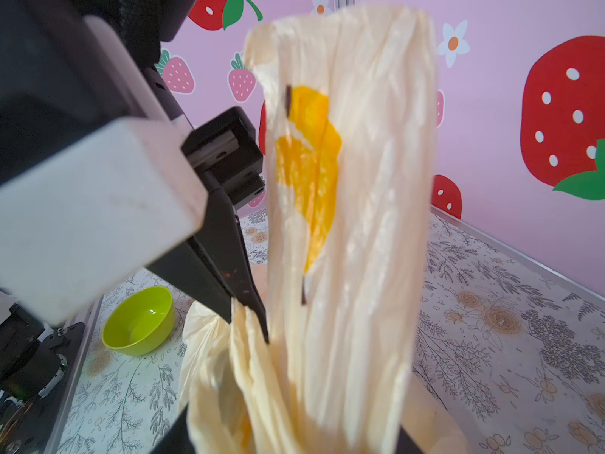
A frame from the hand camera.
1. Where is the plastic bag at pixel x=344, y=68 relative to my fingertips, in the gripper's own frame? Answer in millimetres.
15 mm to the right, 91 mm up, 7 mm forward.
